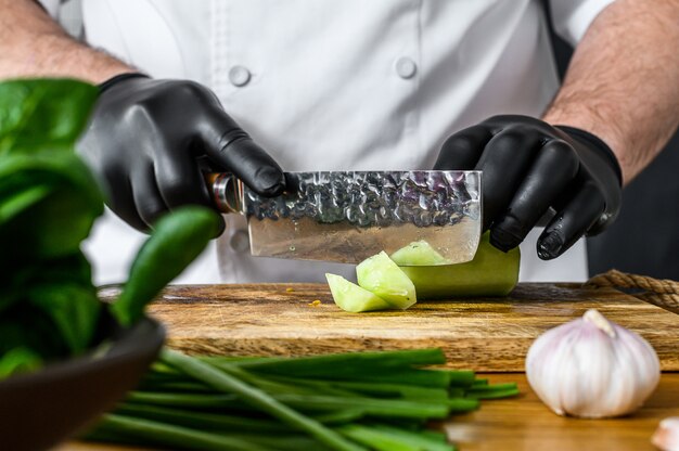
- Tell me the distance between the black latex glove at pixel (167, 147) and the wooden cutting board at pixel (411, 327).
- 22 cm
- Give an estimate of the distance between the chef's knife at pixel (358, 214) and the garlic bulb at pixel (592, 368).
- 29 cm
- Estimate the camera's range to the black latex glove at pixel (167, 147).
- 93 cm
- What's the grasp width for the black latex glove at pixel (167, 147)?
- 11 cm
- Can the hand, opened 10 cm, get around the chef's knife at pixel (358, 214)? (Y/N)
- Y
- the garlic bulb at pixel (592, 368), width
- 7 cm
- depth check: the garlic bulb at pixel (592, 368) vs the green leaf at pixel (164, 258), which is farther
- The garlic bulb
